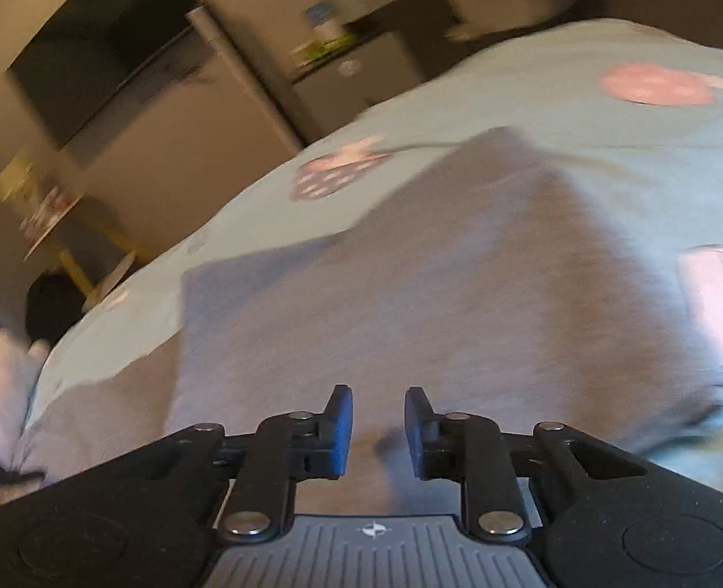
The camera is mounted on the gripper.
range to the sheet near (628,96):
31 centimetres
